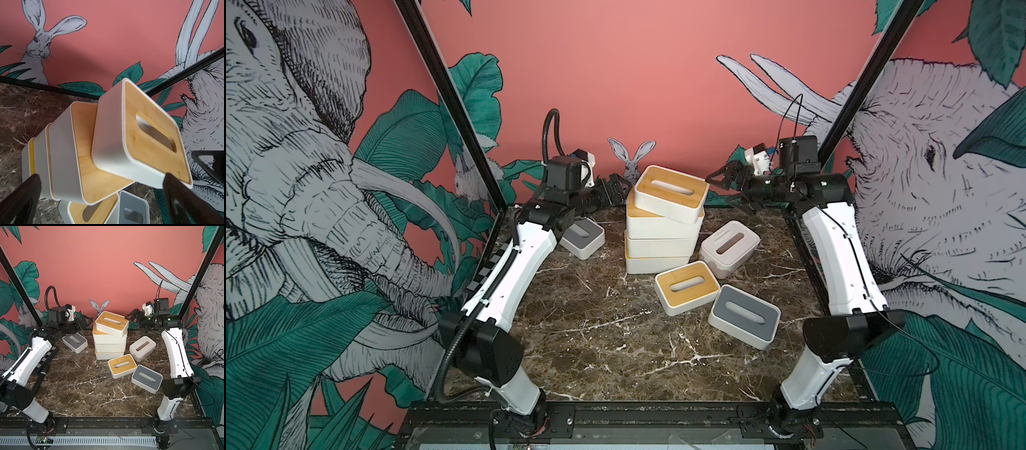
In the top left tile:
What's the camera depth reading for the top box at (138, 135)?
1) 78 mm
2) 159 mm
2
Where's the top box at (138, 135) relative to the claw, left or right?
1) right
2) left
1
